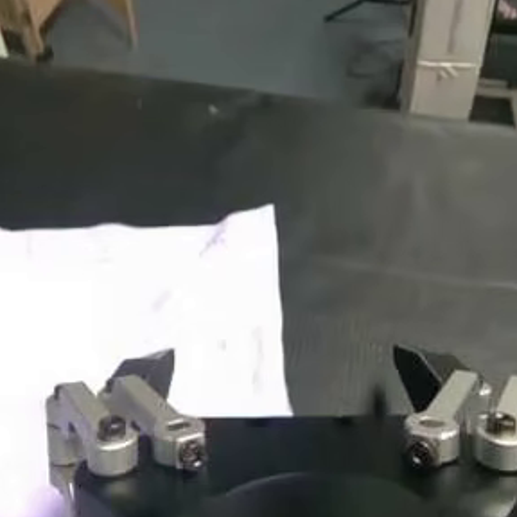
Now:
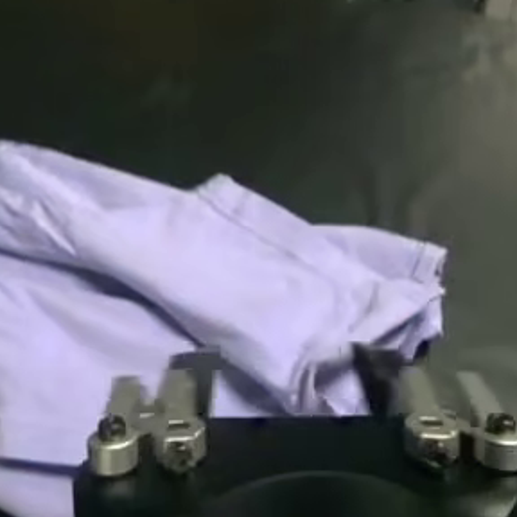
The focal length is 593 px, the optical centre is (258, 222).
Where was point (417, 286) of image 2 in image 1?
out of view
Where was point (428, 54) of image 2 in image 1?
[337, 210]
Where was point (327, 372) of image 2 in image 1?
out of view
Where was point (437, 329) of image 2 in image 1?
out of view
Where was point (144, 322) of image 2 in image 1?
out of view
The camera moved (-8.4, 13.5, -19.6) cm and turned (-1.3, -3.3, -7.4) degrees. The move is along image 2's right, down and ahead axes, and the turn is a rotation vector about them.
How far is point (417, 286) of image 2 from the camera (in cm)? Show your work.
Match in image 1: out of view, so can't triangulate
Depth ≈ 29.6 cm
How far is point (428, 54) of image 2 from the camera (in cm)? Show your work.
Match in image 1: (337, 210)
Lens distortion: small
Without the rotation = (337, 210) rotated by (1.3, 3.3, 7.4) degrees = (374, 209)
Parallax in y = 209 - 54 = 155 px
Pixels from centre = 209 - 222 = -13 px
Depth = (focal length · move down - pixels from centre · move ahead) / parallax = (593 · 13.5 - (-13) · (-19.6)) / 155 = (8005.5 - 254.8) / 155 = 7750.7 / 155 = 50.0 cm
